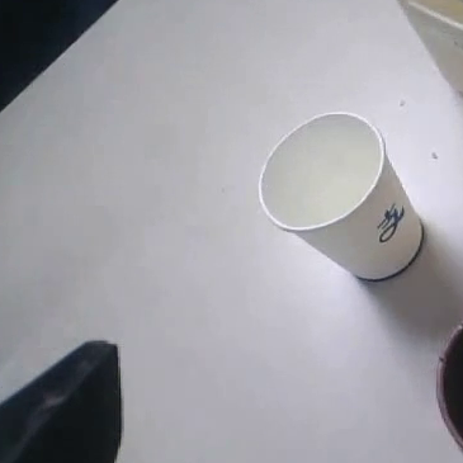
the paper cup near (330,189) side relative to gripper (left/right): Right.
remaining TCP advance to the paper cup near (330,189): 259 mm.
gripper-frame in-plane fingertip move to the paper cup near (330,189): Right by 19 mm; down by 43 mm.
